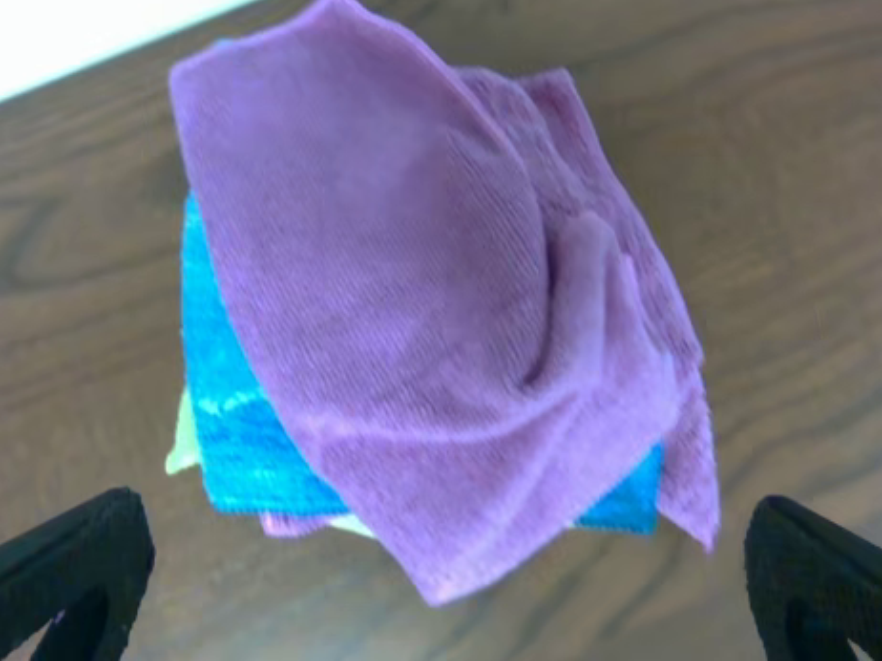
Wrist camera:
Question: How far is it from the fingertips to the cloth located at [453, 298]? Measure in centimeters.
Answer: 12.5 cm

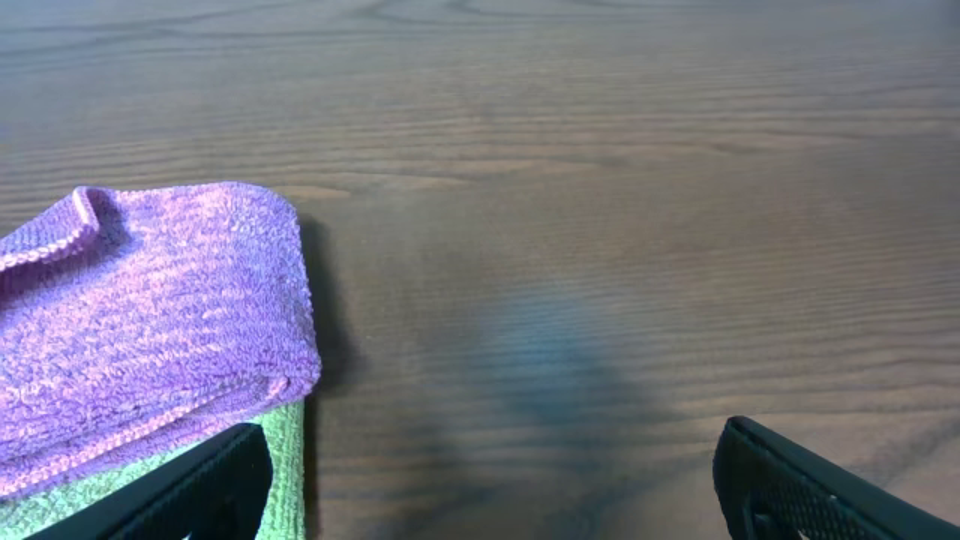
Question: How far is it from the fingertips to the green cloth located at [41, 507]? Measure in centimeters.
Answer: 17.2 cm

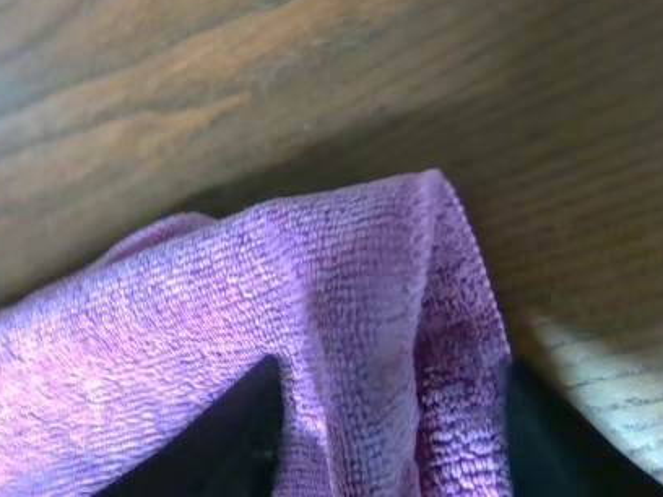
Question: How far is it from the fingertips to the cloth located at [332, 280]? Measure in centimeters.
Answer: 2.3 cm

